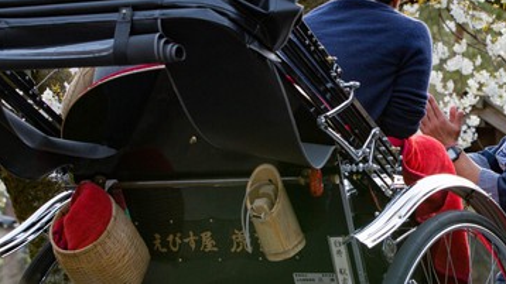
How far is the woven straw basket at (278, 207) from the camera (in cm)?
367.0
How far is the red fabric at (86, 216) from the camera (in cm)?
382.8
